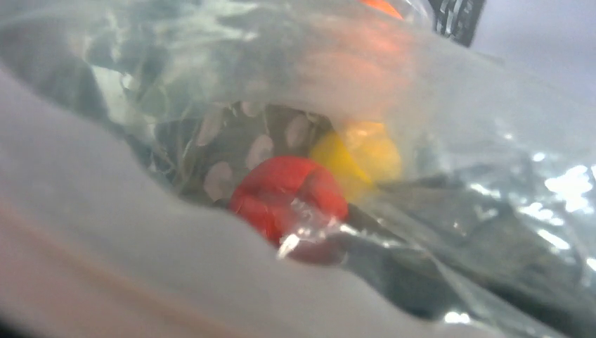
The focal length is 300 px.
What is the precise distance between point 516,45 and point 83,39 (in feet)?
1.954

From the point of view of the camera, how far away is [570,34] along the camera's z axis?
1.440ft

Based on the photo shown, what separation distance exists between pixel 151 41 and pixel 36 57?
0.142 ft

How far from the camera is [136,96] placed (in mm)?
138

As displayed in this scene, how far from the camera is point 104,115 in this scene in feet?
0.430

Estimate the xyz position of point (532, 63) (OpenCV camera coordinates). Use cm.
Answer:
(38.3, -17.2, 47.8)

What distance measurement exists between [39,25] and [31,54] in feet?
0.034

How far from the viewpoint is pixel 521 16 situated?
468 mm

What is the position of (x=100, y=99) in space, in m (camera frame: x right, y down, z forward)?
(-0.082, -0.031, 0.128)

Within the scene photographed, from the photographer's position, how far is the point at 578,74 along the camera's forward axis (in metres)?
0.447

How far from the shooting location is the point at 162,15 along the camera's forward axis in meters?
0.134

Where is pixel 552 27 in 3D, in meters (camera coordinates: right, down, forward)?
(0.390, -0.215, 0.449)

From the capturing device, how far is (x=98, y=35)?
4.67 inches

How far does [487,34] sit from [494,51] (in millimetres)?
31

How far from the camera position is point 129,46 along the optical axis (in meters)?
0.128

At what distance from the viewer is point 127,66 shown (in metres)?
0.131

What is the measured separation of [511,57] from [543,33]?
0.048 metres
